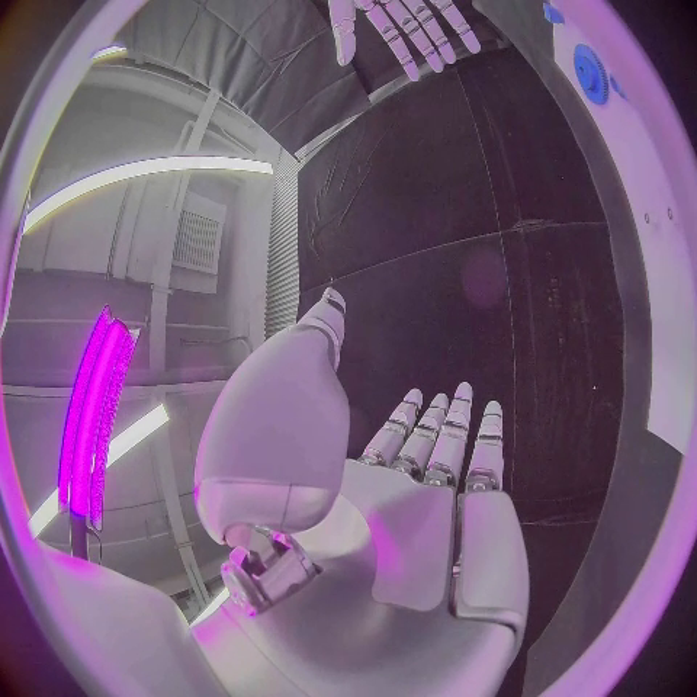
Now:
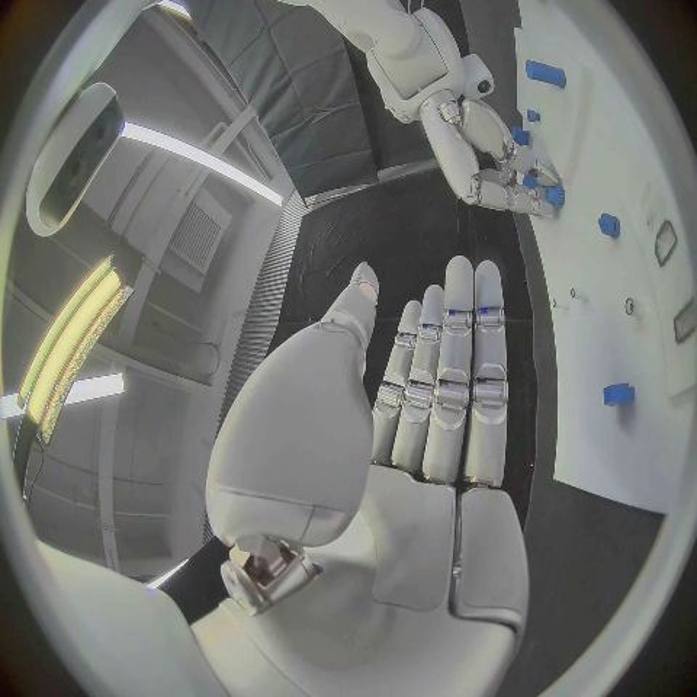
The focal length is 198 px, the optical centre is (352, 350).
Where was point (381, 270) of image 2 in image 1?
[397, 199]
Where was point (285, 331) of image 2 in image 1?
[309, 299]
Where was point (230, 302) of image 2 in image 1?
[247, 289]
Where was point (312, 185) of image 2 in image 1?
[299, 135]
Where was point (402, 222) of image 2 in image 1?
[410, 139]
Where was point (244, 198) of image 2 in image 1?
[233, 182]
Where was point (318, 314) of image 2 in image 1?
[338, 269]
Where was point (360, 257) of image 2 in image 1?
[370, 193]
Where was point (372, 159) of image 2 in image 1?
[358, 82]
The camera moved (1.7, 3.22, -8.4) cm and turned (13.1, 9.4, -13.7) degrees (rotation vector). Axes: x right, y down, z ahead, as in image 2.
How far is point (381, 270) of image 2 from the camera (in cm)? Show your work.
In image 1: (397, 199)
Lens distortion: too large to triangulate
Depth by eye: about 92.1 cm
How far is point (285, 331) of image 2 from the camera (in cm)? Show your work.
In image 1: (309, 299)
Lens distortion: too large to triangulate
Depth by eye: about 116.7 cm
